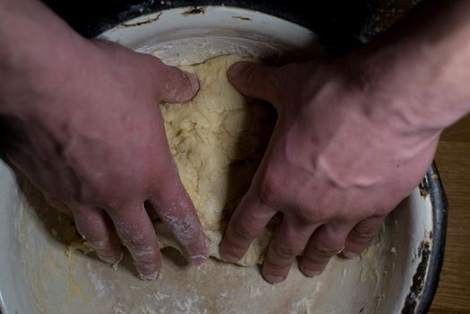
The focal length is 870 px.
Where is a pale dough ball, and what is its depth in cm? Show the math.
Location: (217, 149)
Opposite edges: (215, 57), (217, 257)
Span in pixels = √((217 − 215)² + (257 − 57)²) = 200 px
Actual span ≈ 16.5 cm
Depth = focal length × actual span ÷ span in pixels = 870 × 16.5 ÷ 200 = 71.8 cm
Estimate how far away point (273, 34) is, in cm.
67.4
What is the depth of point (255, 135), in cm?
71.8
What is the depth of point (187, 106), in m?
0.716
